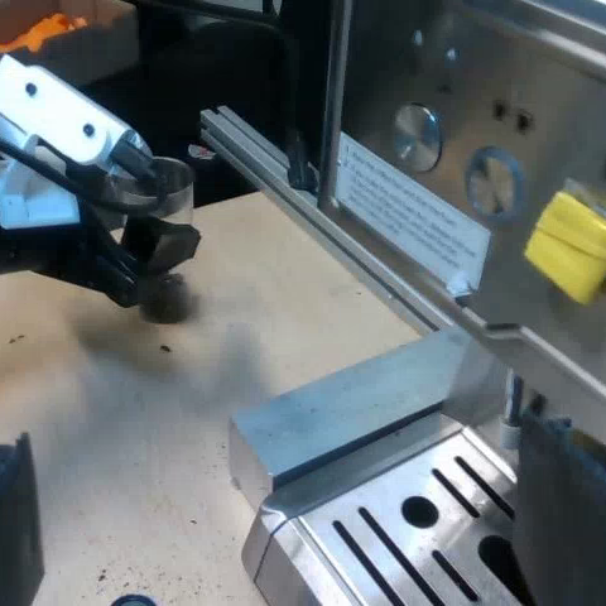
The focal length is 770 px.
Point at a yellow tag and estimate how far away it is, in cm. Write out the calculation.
Pixel: (573, 246)
Opposite edges: (548, 278), (600, 212)
Span in the image = √((600 - 548)² + (278 - 212)²) = 84 px
Real span ≈ 1.9 cm
Depth = focal length · real span / span in the image = 770 · 1.9 / 84 = 17.4 cm
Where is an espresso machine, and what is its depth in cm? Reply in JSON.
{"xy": [462, 152], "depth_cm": 20.2}
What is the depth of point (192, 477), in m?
0.463
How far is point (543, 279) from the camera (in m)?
0.192
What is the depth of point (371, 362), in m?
0.470
